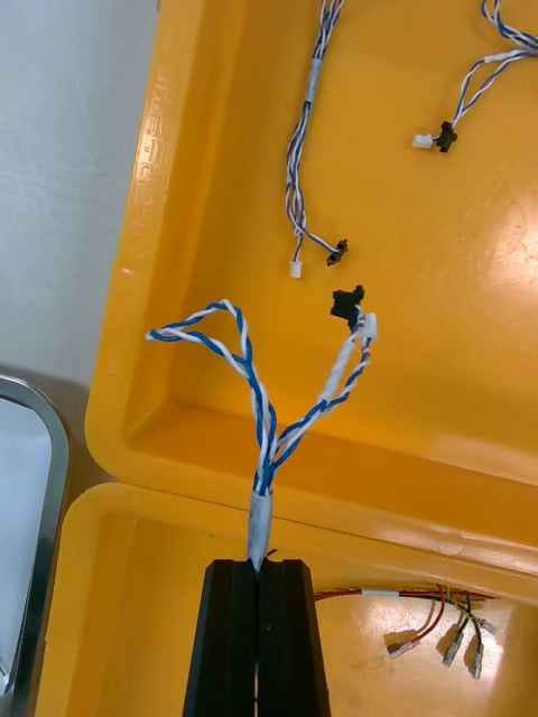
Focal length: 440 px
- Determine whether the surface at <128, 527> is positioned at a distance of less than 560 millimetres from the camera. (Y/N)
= Y
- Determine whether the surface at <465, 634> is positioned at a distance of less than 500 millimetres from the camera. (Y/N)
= Y
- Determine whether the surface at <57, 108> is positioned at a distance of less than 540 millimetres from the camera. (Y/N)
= Y
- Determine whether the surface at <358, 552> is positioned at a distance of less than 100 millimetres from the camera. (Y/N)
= N
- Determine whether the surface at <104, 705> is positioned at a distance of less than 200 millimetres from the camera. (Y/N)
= N
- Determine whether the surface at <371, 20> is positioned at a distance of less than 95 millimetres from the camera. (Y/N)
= N
